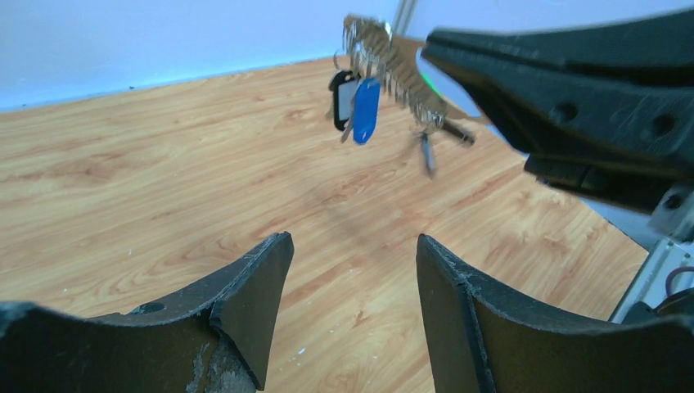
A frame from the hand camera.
When the surface at (405, 15) and the surface at (520, 362) are compared by camera distance, the farther is the surface at (405, 15).
The estimated distance from the surface at (405, 15) to the surface at (490, 336) is 94.8 cm.
Looking through the camera, the surface at (137, 265) is about 38.3 cm away.
The distance between the camera and the surface at (490, 336) comes out to 7.0 cm.
Of the surface at (328, 73) and the surface at (591, 88), the one farther from the camera is the surface at (328, 73).
The surface at (481, 161) lies at roughly 66.7 cm from the camera.
